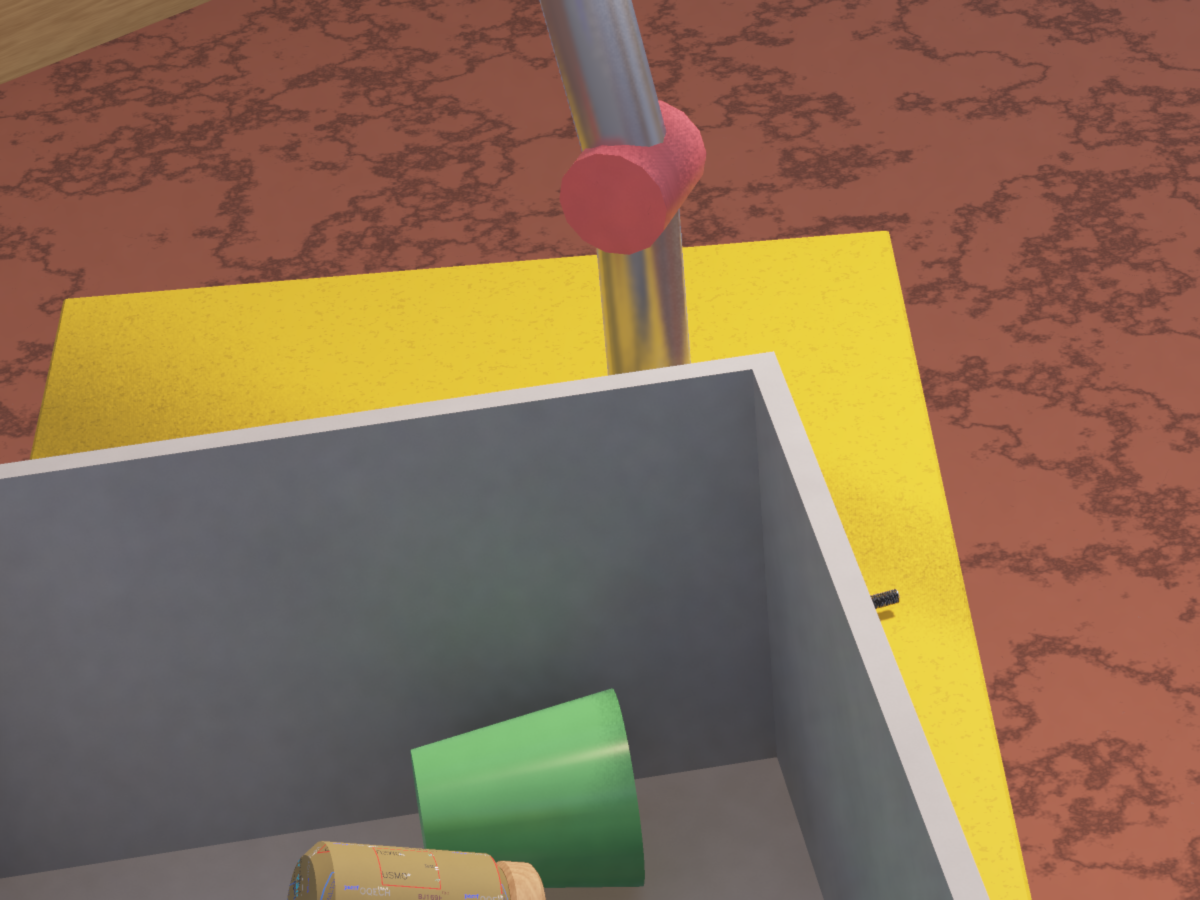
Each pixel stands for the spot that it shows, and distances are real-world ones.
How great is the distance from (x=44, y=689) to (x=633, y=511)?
28.0 cm

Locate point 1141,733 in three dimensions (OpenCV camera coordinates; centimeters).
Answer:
(44.8, 23.5, 280.7)

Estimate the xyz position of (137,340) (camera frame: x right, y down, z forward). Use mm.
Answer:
(-276, -65, 2022)

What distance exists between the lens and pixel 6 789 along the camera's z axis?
5.140 ft

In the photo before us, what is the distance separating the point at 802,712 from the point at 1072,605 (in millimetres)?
1493

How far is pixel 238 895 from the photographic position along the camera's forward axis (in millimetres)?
1568

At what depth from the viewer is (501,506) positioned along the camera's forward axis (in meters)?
1.53

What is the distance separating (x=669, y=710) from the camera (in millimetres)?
1601

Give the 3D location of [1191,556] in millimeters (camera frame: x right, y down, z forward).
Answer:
(526, 95, 3018)

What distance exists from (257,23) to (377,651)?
8.757ft

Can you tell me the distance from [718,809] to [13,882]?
33.2 cm

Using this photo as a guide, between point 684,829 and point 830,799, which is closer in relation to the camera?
point 830,799

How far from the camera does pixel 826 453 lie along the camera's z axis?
6.089 ft

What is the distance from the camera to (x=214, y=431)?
6.319ft

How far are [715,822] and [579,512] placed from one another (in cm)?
16.7

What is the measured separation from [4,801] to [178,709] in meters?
0.09

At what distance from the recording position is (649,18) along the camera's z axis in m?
4.06

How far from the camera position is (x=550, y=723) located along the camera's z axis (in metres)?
1.52

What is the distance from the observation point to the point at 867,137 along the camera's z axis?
12.316 ft

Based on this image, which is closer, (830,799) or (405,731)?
(830,799)
